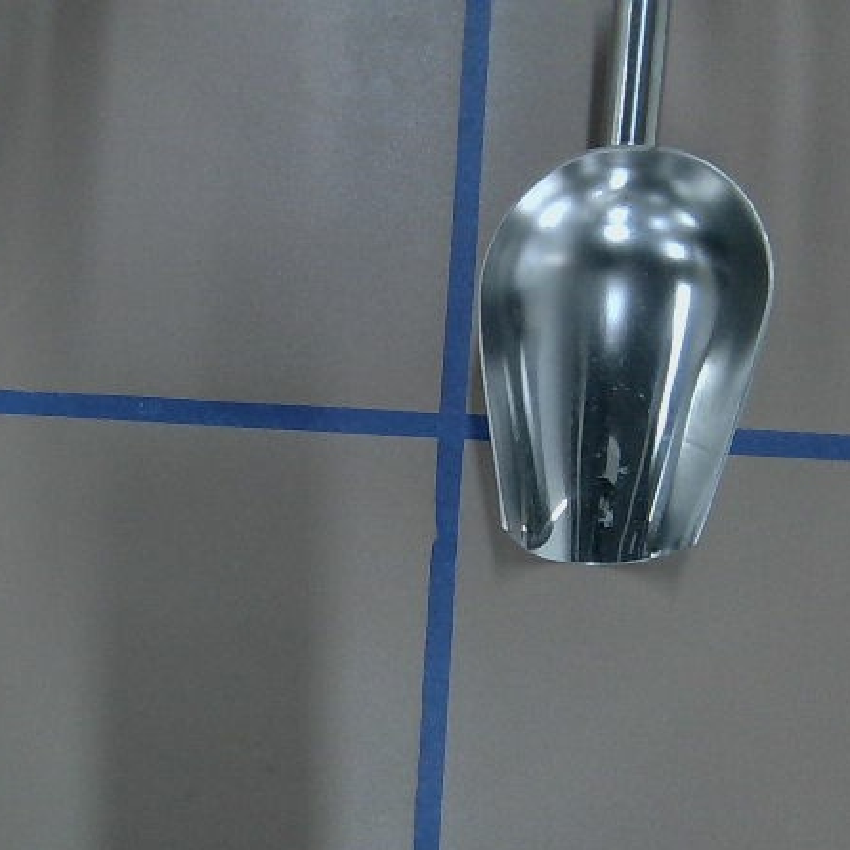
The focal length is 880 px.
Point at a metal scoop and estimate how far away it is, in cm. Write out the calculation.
Location: (627, 365)
Opposite edges: (484, 262), (768, 303)
Size in pixels = √((768 − 484)² + (303 − 262)²) = 287 px
Real size ≈ 9.5 cm
Depth = focal length × real size / size in pixels = 880 × 9.5 / 287 = 29.1 cm
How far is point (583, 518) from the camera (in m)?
0.32
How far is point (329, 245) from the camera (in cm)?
34.9
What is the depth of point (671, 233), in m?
0.29
